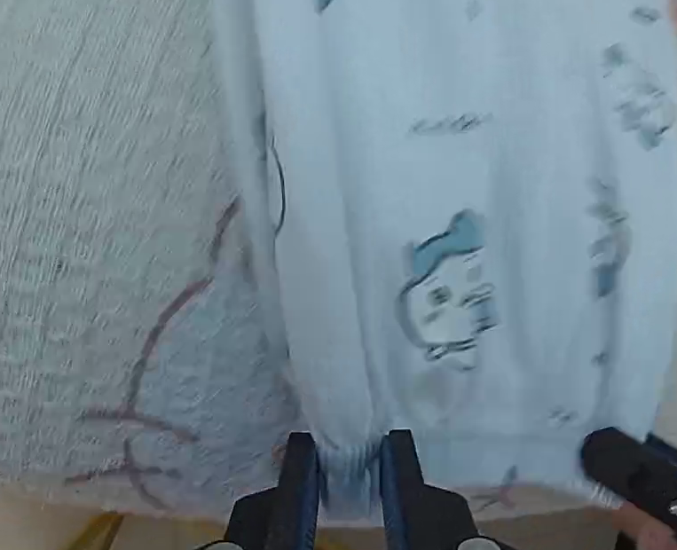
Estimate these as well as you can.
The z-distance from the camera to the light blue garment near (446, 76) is 14.8cm.
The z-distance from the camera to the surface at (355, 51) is 13.4cm.
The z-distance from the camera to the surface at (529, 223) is 16.0cm.
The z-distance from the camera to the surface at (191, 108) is 12.8cm.
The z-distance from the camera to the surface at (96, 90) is 12.1cm.
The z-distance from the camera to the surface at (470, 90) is 15.2cm.
